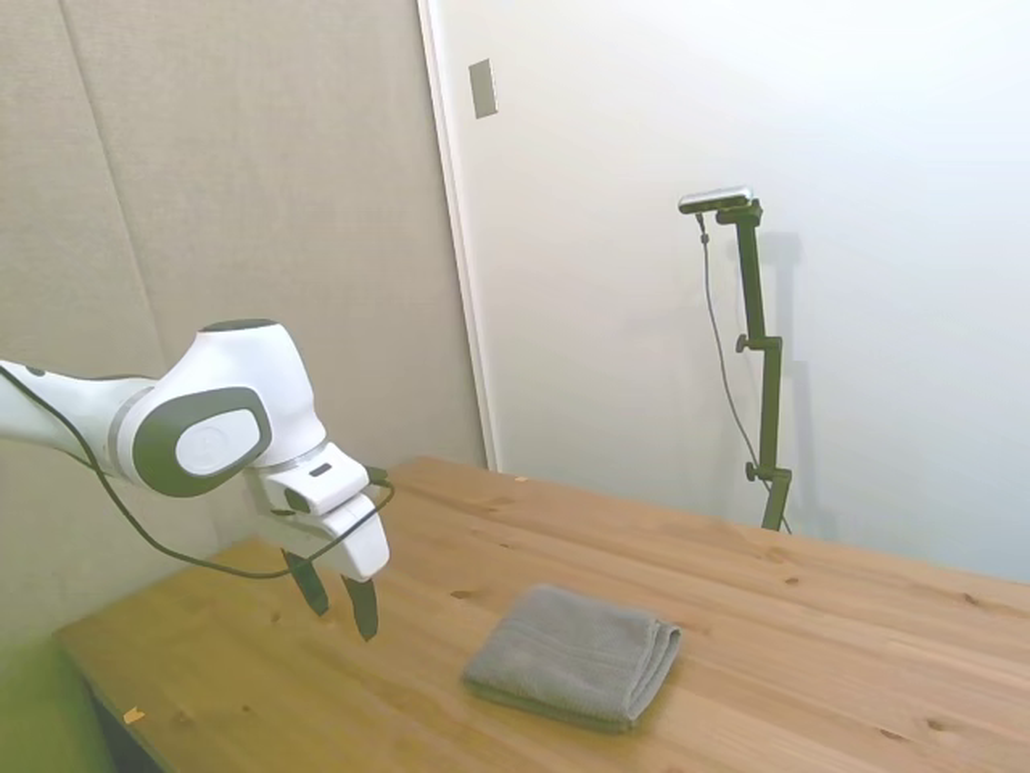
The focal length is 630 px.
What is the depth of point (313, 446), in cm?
61.8
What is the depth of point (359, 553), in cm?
59.2
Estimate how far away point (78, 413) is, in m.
0.554
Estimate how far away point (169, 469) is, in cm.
50.3
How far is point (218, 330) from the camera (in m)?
0.562
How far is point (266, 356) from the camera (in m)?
0.571
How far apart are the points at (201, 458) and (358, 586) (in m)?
0.215
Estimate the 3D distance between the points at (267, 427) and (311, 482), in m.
0.067
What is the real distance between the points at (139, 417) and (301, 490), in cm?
14.6
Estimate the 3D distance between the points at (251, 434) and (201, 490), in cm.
6.0
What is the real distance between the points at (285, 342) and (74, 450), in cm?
20.1
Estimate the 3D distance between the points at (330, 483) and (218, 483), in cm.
9.6
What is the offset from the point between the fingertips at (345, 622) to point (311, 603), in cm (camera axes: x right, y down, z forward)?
-4.1, -1.8, 1.1
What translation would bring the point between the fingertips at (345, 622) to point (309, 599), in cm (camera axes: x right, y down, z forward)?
-4.3, -2.2, 1.0
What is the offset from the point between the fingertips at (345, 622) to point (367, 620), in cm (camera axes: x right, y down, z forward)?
3.5, -1.7, -4.0
